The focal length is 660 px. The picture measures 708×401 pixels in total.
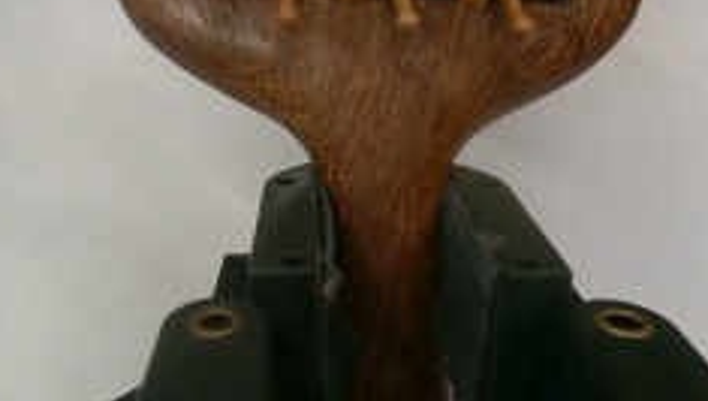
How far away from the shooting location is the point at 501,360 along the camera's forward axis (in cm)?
7.3

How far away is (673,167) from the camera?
0.740ft

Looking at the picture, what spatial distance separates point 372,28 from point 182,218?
0.426 feet

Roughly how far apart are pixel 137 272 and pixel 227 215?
0.104 ft

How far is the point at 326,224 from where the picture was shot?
0.084m

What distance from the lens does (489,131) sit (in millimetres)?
228

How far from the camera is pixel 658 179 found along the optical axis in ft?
0.727

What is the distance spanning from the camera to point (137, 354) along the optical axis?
0.172 metres

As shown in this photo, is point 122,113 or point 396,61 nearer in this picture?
point 396,61

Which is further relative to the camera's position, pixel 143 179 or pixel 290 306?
pixel 143 179

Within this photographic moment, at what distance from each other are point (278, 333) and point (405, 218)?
0.024m

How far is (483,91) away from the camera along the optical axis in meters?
0.085

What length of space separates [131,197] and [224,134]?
0.038 m

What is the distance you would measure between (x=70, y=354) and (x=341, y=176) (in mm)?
121

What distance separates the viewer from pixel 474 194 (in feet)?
0.286

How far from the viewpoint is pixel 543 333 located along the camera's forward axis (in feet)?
0.238

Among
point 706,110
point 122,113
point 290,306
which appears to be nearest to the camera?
point 290,306

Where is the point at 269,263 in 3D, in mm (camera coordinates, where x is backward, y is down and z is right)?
(-72, 7, -9)

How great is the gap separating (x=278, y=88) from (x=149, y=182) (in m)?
0.133

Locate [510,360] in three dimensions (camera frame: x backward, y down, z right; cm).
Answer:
(-7.3, 1.7, 1.7)

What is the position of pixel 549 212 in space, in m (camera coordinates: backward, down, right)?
(-0.210, 0.004, 0.061)

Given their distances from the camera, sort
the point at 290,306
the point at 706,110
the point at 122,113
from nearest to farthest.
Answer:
the point at 290,306 → the point at 122,113 → the point at 706,110

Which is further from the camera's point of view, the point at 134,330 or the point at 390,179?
the point at 134,330
